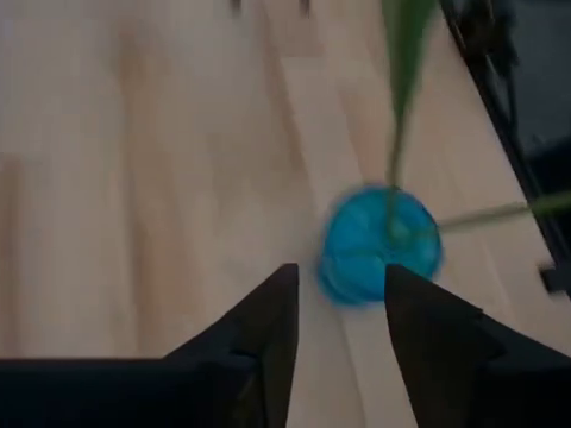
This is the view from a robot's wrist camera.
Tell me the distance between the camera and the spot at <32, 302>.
25.9 cm.
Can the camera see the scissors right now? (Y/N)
N.
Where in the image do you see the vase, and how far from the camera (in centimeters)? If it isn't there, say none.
<380, 247>, 20.6 cm
